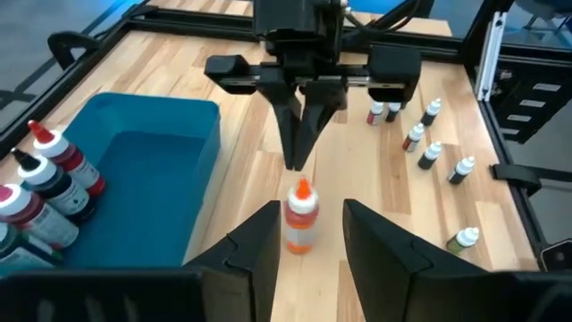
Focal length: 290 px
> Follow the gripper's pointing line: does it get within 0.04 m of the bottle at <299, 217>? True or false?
False
